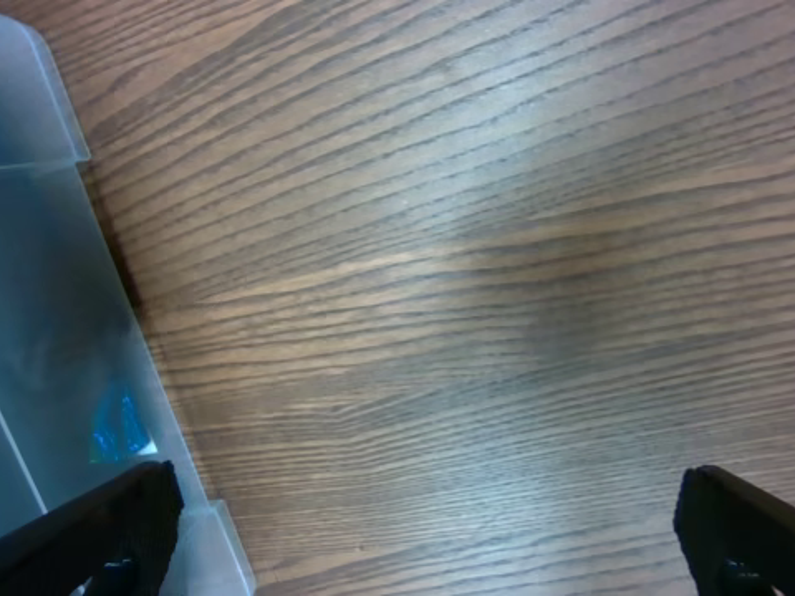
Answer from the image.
<question>How far are the pincers' tips from the container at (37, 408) in inches? Round it.</question>
<answer>9 inches</answer>
